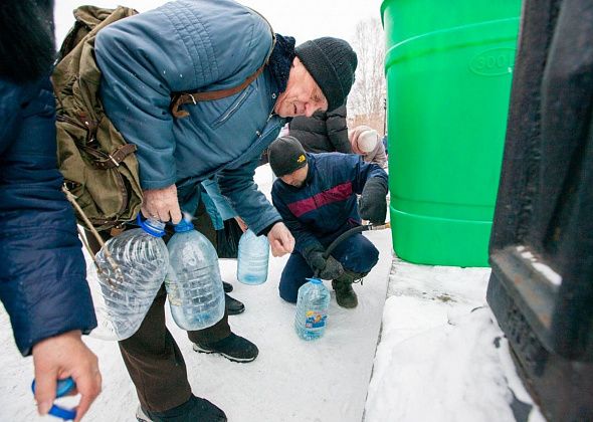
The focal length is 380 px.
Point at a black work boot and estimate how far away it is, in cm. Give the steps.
Pixel: (230, 349)
Endpoints: (194, 345), (258, 351)
Size in pixels = √((258 − 194)² + (351 − 345)²) = 64 px
Physical size ≈ 25.5 cm
Depth = focal length × physical size ÷ size in pixels = 380 × 25.5 ÷ 64 = 151.4 cm
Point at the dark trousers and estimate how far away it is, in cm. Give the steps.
Pixel: (161, 347)
Endpoints: (153, 411), (199, 210)
Size in pixels = √((199 − 153)² + (411 − 210)²) = 206 px
Physical size ≈ 62.0 cm
Depth = focal length × physical size ÷ size in pixels = 380 × 62.0 ÷ 206 = 114.4 cm
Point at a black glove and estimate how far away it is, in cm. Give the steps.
Pixel: (374, 201)
Endpoints: (372, 223), (376, 177)
Size in pixels = √((376 − 372)² + (223 − 177)²) = 46 px
Physical size ≈ 18.8 cm
Depth = focal length × physical size ÷ size in pixels = 380 × 18.8 ÷ 46 = 155.3 cm
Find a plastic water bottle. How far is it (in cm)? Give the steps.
Pixel: (130, 278)
Endpoints: (110, 339), (150, 219)
Size in pixels = √((150 − 110)² + (339 − 219)²) = 126 px
Physical size ≈ 37.8 cm
Depth = focal length × physical size ÷ size in pixels = 380 × 37.8 ÷ 126 = 114.0 cm
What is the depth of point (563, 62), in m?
0.491
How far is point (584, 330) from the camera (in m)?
0.494
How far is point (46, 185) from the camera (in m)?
0.713
